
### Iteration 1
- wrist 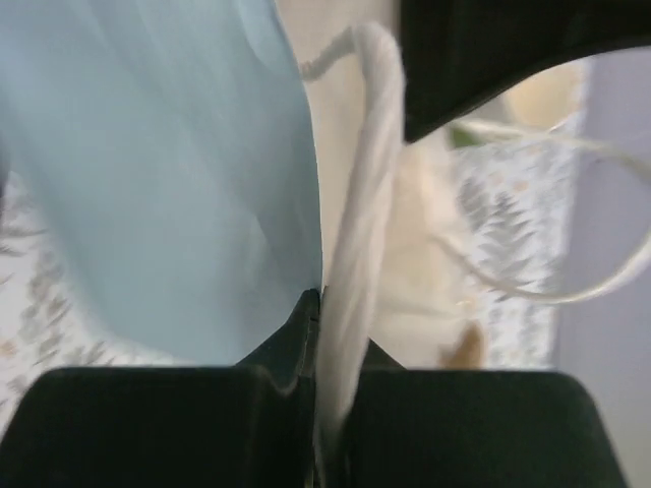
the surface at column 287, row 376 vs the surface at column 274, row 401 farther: The surface at column 287, row 376

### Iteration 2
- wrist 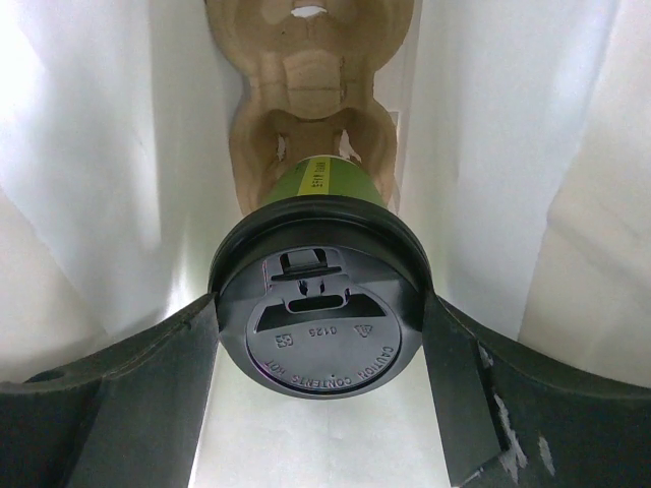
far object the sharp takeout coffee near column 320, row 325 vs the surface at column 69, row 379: The sharp takeout coffee near column 320, row 325
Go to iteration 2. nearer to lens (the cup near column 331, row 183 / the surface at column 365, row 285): The surface at column 365, row 285
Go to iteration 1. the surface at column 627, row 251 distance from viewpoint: 55 cm
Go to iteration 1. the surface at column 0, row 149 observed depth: 35 cm
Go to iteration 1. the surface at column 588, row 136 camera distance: 61 cm
